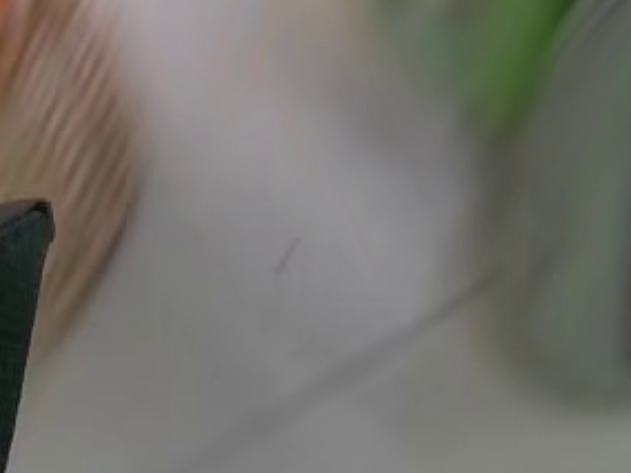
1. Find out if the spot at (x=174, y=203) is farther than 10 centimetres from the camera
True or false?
true
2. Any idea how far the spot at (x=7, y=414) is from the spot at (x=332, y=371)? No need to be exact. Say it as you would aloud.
nineteen centimetres
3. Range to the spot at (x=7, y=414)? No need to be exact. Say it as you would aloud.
nine centimetres
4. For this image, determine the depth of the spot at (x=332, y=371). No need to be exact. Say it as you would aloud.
twenty-seven centimetres
